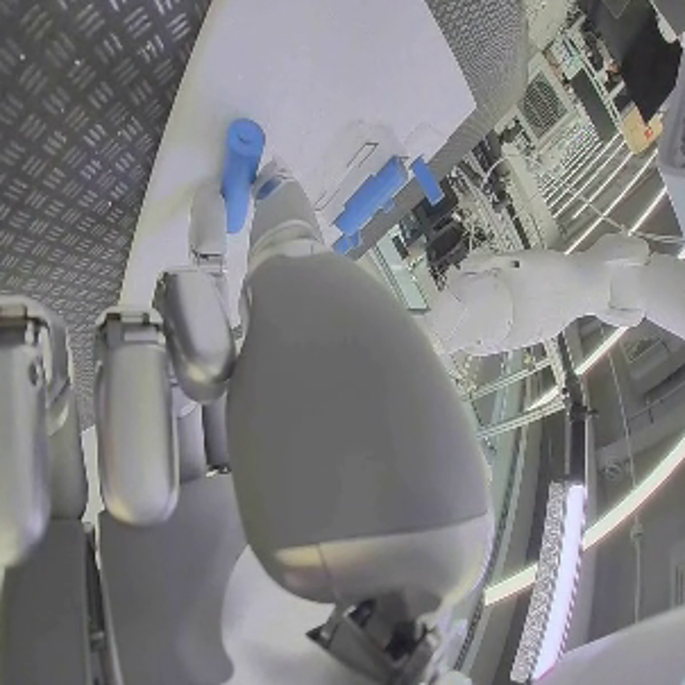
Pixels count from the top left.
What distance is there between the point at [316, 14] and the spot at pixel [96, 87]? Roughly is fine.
7 cm.
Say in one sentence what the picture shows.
The picture shows a close wrist-camera view of a robotic hand at a blue cylinder on a white surface, with a workshop-like room in the background.
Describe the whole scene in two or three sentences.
A grey robotic hand reaches over a white surface, with its fingertips at a blue cylindrical object. Other blue pieces lie nearby on the surface, beside dark patterned metal-look material. On the right, a white robot arm and a cluttered room with bright strip lights are visible.
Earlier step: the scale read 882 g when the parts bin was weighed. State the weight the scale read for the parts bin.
882 g
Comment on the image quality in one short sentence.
The image is well lit but somewhat soft, with strong wide-angle distortion.
